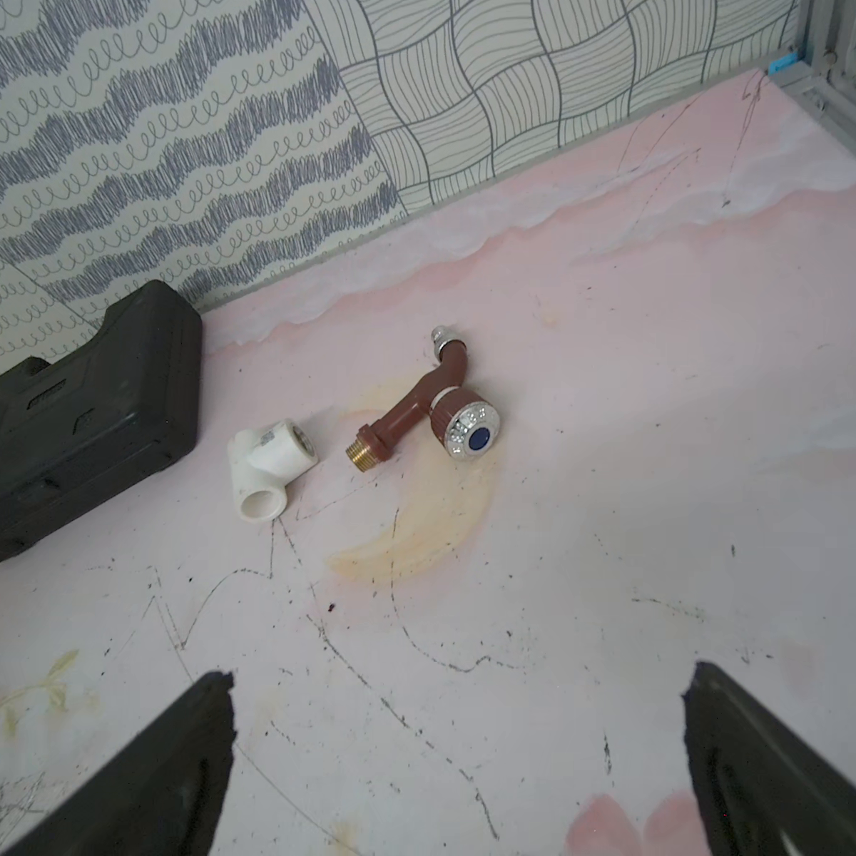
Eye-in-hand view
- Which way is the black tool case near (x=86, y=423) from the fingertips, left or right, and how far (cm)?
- Lining my fingers up with the black tool case near (x=86, y=423) takes a sideways move of 29.7 centimetres left.
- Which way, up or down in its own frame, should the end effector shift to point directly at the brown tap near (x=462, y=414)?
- For pointing at the brown tap near (x=462, y=414), the required vertical shift in gripper coordinates is down.
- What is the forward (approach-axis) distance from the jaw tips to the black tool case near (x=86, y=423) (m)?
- The approach depth from the fingertips to the black tool case near (x=86, y=423) is about 0.277 metres.
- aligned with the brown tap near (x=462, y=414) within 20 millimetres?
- No
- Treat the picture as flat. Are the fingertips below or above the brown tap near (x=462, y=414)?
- In the picture, the fingertips are below the brown tap near (x=462, y=414).
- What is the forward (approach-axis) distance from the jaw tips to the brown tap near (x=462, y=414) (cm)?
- The approach-axis offset between the TCP and the brown tap near (x=462, y=414) is 19.1 centimetres.
